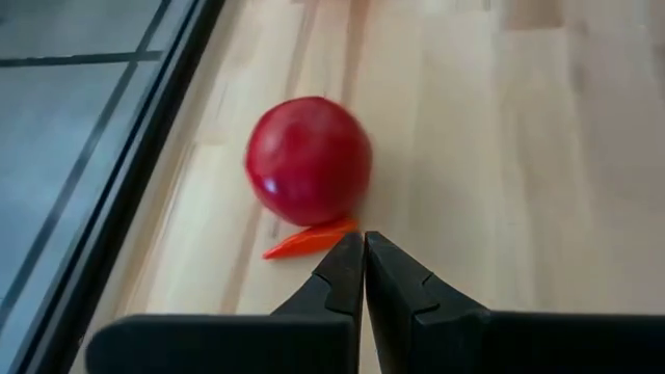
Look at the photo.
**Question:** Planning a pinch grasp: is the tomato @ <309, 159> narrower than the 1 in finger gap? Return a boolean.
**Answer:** False

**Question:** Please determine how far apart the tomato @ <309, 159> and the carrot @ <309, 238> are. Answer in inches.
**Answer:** 2.0 in

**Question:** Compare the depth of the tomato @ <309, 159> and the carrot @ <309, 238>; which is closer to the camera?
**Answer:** The tomato

